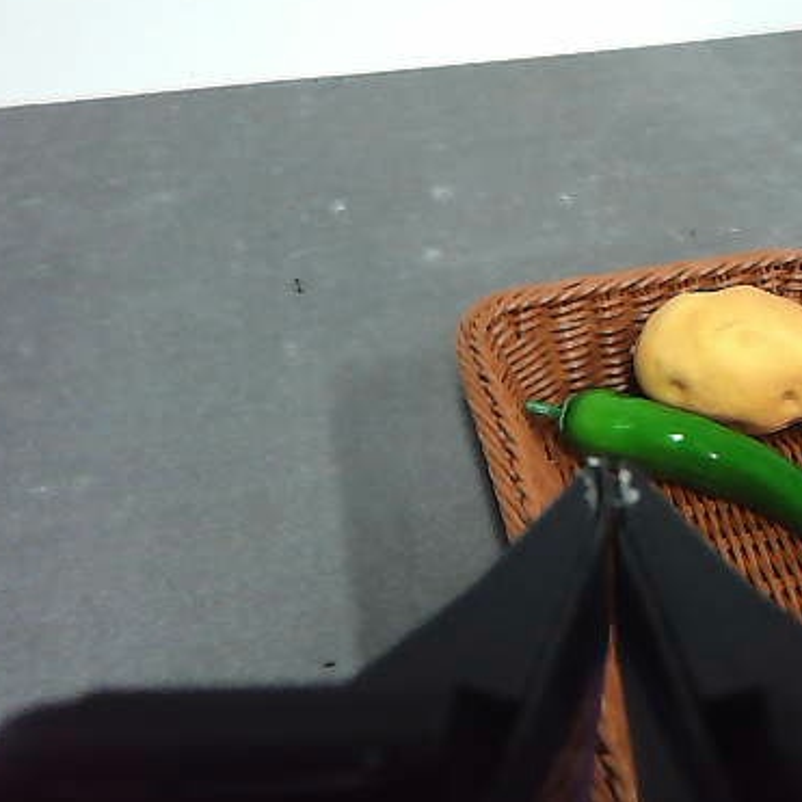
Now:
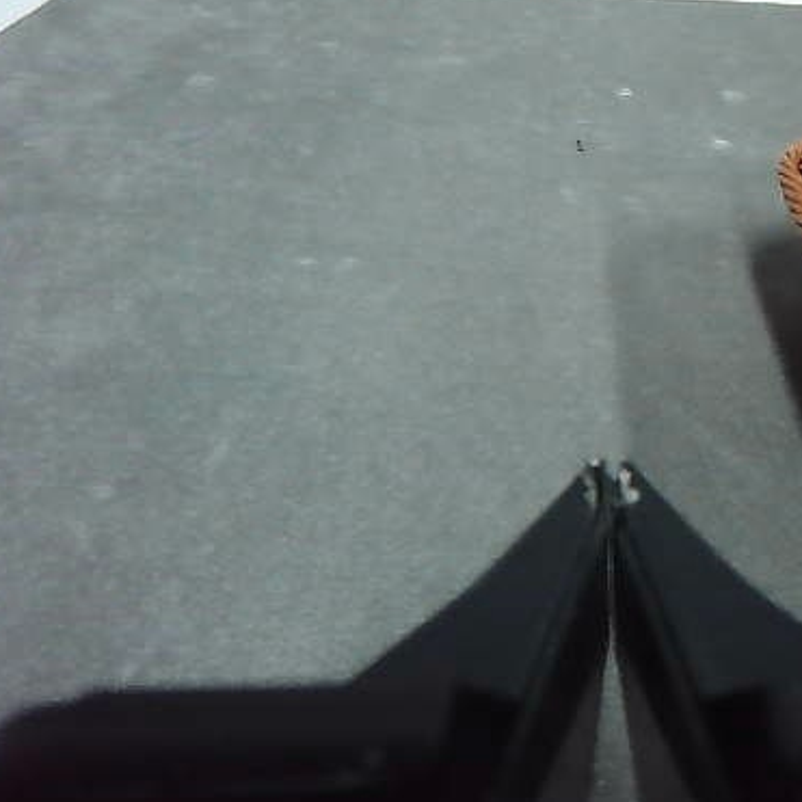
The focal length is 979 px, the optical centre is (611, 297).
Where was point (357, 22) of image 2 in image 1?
[59, 164]
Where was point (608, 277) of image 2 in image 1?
[333, 441]
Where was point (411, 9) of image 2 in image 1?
[115, 135]
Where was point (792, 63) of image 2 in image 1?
[495, 140]
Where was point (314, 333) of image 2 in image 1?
[62, 573]
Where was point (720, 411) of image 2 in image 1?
[436, 567]
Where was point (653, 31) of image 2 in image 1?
[363, 121]
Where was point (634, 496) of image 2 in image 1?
on the gripper
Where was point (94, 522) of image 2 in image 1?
out of view
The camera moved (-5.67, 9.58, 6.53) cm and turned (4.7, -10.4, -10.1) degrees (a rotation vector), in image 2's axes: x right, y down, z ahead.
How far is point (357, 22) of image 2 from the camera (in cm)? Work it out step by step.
Match in image 1: (59, 164)
Lens distortion: small
Without the rotation = (59, 164) rotated by (-4.7, 10.4, 10.1) degrees = (299, 180)
Parallax in y = 180 - 22 = 158 px
Pixels from centre = 180 - 297 = -117 px
Depth = (focal length * move down - pixels from centre * move ahead) / parallax = (979 * 9.58 - (-117) * 6.53) / 158 = (9378.82 - (-764.01)) / 158 = 10142.83 / 158 = 64.2 cm
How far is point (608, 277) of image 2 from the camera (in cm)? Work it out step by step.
Match in image 1: (333, 441)
Lens distortion: small
Without the rotation = (333, 441) rotated by (-4.7, 10.4, 10.1) degrees = (487, 482)
Parallax in y = 482 - 277 = 205 px
Pixels from centre = 482 - 297 = 185 px
Depth = (focal length * move down - pixels from centre * move ahead) / parallax = (979 * 9.58 - 185 * 6.53) / 205 = (9378.82 - 1208.05) / 205 = 8170.77 / 205 = 39.9 cm
